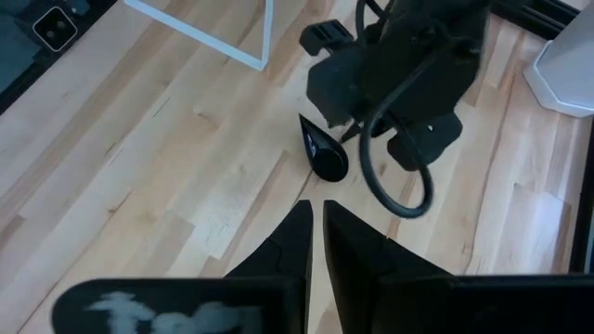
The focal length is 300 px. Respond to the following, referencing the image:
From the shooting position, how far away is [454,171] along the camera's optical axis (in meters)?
0.415

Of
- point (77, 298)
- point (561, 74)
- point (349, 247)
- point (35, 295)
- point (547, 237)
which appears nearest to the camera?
point (77, 298)

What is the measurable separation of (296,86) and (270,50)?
2.71 inches

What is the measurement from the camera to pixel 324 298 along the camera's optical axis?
0.343 meters

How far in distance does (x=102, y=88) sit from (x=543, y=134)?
0.632 metres

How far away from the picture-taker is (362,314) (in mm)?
68

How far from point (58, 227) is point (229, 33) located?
32.7cm

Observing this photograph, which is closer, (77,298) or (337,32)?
(77,298)

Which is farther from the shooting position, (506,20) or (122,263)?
(506,20)

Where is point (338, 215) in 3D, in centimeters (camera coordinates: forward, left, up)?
(9.1, -1.3, -1.5)

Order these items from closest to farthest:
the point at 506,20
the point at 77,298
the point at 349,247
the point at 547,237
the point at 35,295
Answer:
the point at 77,298, the point at 349,247, the point at 35,295, the point at 547,237, the point at 506,20

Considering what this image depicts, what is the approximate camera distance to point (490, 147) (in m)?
0.435

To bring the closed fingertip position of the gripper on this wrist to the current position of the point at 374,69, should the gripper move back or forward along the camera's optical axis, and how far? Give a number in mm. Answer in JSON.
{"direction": "forward", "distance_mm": 96}

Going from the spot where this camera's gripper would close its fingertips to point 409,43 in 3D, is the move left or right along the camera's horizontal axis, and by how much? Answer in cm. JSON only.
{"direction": "right", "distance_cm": 5.6}

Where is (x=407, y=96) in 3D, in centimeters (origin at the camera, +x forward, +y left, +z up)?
(19.4, -7.3, 4.4)

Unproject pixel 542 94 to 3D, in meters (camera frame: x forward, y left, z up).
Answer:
(0.461, -0.382, 0.109)

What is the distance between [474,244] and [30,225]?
52.6 cm

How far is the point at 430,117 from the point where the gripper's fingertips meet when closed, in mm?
131

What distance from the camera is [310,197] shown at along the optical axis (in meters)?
0.378

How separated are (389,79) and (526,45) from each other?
47.6 cm

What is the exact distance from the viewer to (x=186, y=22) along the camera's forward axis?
1.425ft

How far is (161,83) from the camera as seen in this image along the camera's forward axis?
15.75 inches

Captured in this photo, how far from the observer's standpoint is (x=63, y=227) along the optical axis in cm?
33.1

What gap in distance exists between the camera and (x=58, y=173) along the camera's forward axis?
34.8cm

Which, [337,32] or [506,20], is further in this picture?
[506,20]

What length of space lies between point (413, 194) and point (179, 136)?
12.24 inches

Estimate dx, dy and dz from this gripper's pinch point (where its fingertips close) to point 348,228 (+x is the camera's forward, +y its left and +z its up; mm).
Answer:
(-28, -4, 1)
